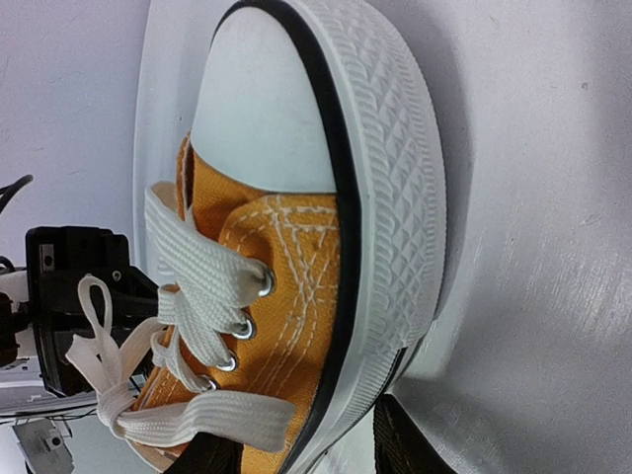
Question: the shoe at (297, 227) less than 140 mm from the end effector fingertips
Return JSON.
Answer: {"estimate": true}

